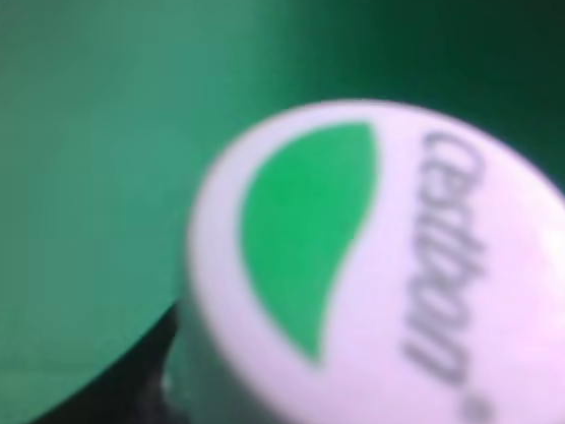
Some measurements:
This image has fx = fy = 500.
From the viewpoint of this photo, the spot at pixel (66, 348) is twenty-two centimetres away.
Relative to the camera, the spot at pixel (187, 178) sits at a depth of twenty-seven centimetres.
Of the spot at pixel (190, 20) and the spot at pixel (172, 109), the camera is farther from the spot at pixel (190, 20).
